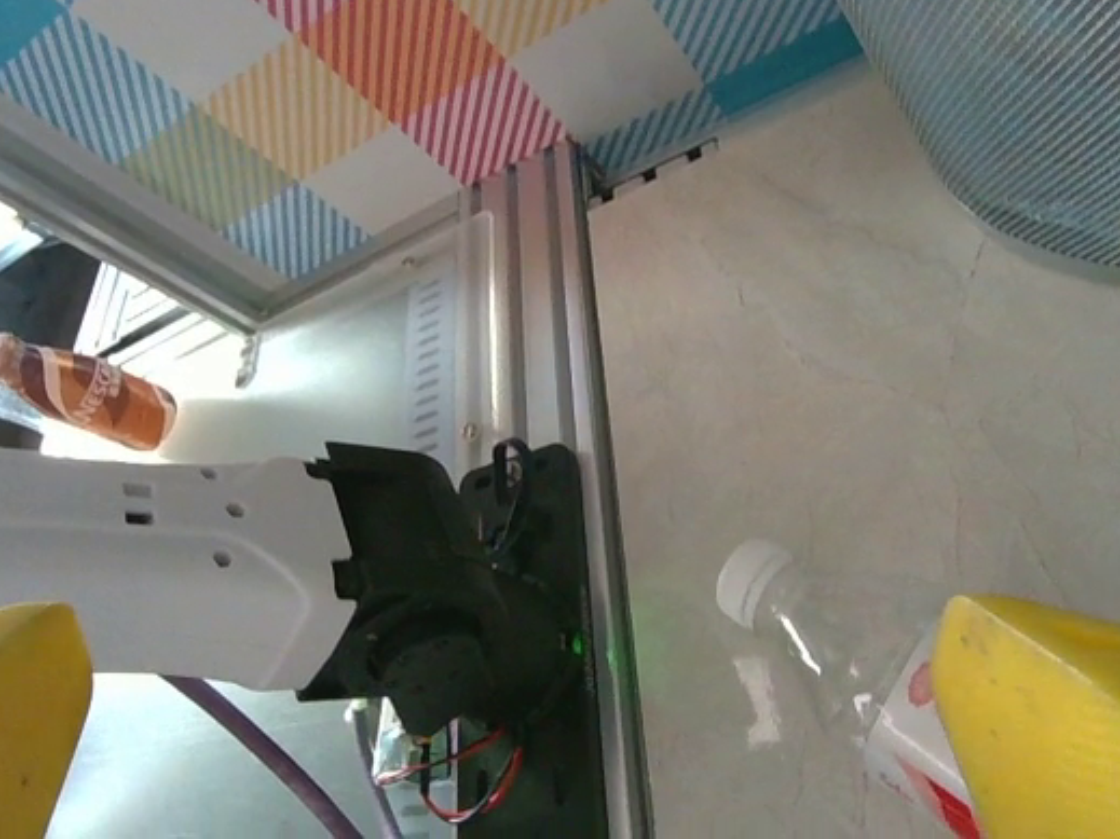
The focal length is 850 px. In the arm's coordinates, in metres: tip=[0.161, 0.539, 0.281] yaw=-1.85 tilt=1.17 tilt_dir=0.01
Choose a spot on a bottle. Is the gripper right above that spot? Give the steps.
Bottle: pixel (797, 613)
Spot straight below the gripper: (919, 813)
Offset right in the image ≈ -0.032 m
Offset up in the image ≈ 0.070 m
Image right, in the arm's axes = (cos(yaw), sin(yaw)) = (cos(-1.85), sin(-1.85)) = (-0.276, -0.961)
Image up, in the arm's axes = (-sin(yaw), cos(yaw)) = (0.961, -0.276)
Move = offset right × image right + offset up × image up = -0.032 × (-0.276, -0.961) + 0.070 × (0.961, -0.276) = (0.076, 0.011) m
Goal = tip + move = (0.161, 0.539) + (0.076, 0.011) = (0.237, 0.550) m
Length of the move = √(0.076² + 0.011²) = 0.077 m
Lined up (within 0.02 m)? 0.077 ≥ 0.02, so no
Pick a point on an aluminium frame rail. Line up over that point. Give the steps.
Aluminium frame rail: pixel (579, 369)
Spot straight below the gripper: (919, 813)
Offset right in the image ≈ -0.125 m
Offset up in the image ≈ 0.221 m
Image right, in the arm's axes = (cos(yaw), sin(yaw)) = (cos(-1.85), sin(-1.85)) = (-0.276, -0.961)
Image up, in the arm's axes = (-sin(yaw), cos(yaw)) = (0.961, -0.276)
Move = offset right × image right + offset up × image up = -0.125 × (-0.276, -0.961) + 0.221 × (0.961, -0.276) = (0.247, 0.059) m
Goal = tip + move = (0.161, 0.539) + (0.247, 0.059) = (0.408, 0.598) m
Length of the move = √(0.247² + 0.059²) = 0.254 m
Lined up to begin with (within 0.02 m)? 0.254 ≥ 0.02, so no
